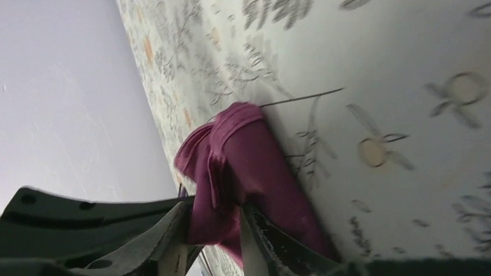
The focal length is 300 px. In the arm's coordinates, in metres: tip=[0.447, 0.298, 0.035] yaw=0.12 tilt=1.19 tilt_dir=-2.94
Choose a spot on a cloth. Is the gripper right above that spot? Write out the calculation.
Cloth: pixel (230, 159)
Spot straight below the gripper: (267, 187)
Gap right in the image ≈ -0.003 m
Gap up in the image ≈ 0.030 m
Image right, in the arm's axes = (cos(yaw), sin(yaw)) = (cos(0.12), sin(0.12)) = (0.993, 0.120)
Image up, in the arm's axes = (-sin(yaw), cos(yaw)) = (-0.120, 0.993)
Move = gap right · image right + gap up · image up = -0.003 · (0.993, 0.120) + 0.030 · (-0.120, 0.993) = (-0.007, 0.029) m
Target = tip + move = (0.447, 0.298) + (-0.007, 0.029) = (0.440, 0.327) m
Length of the move = √((-0.007)² + 0.029²) = 0.030 m
Lined up (within 0.02 m)? 0.030 ≥ 0.02, so no
